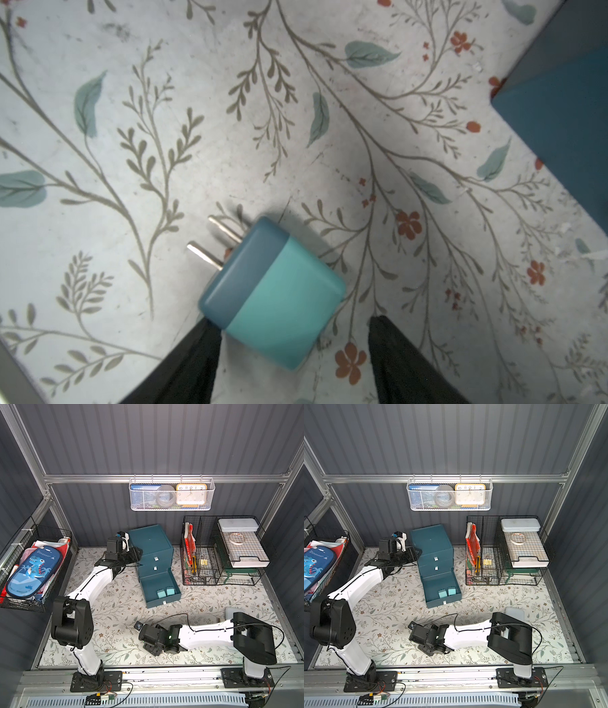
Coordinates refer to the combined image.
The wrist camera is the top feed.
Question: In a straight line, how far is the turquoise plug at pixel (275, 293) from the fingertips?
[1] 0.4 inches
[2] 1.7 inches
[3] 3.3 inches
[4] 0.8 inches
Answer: [4] 0.8 inches

